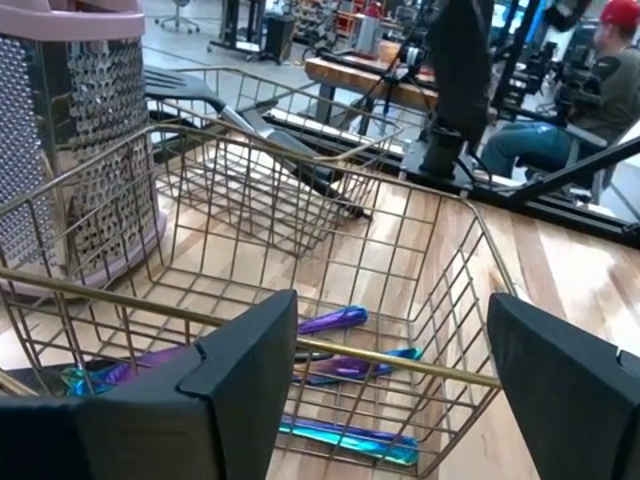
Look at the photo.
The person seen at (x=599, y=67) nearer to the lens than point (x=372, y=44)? Yes
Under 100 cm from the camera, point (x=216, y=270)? Yes
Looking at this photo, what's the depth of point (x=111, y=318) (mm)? 349
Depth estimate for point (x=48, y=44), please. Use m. 0.271
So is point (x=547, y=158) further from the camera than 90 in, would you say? No
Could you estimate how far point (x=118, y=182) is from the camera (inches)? 14.1
